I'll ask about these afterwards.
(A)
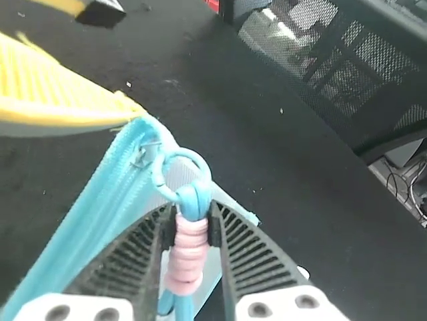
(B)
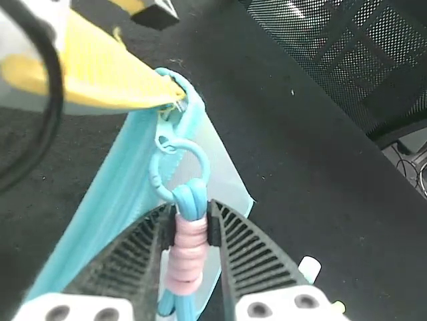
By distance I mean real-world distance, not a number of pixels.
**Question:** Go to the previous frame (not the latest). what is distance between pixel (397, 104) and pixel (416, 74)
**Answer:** 58 millimeters

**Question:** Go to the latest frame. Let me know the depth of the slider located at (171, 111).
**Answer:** 159 millimeters

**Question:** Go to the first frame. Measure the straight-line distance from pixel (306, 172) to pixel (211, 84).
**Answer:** 192 millimeters

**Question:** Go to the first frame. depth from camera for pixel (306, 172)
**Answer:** 428 millimeters

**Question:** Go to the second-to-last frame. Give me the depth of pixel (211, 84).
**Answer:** 458 millimeters

